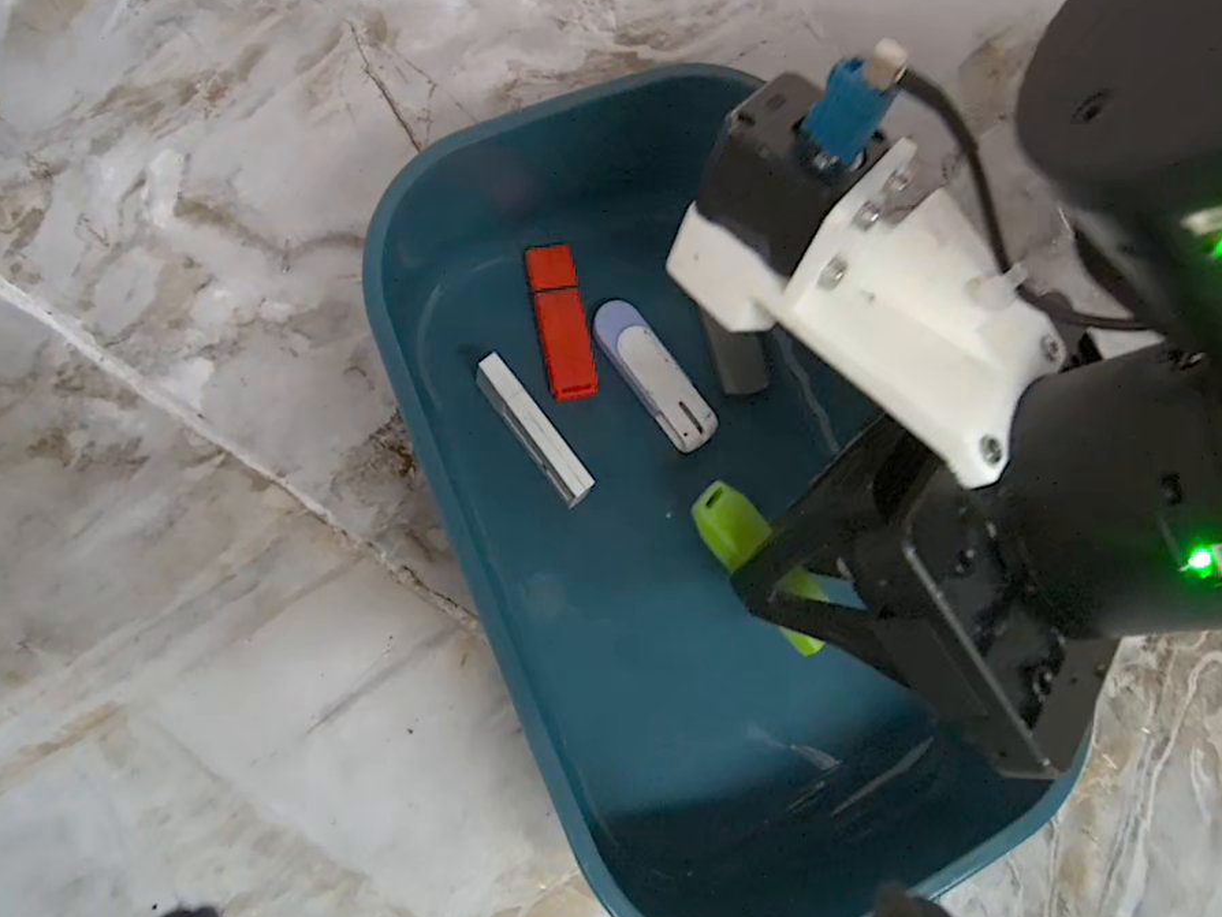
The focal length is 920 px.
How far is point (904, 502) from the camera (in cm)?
19.4
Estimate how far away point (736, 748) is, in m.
0.30
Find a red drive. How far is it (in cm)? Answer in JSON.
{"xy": [554, 268], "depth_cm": 33.1}
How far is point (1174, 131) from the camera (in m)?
0.11
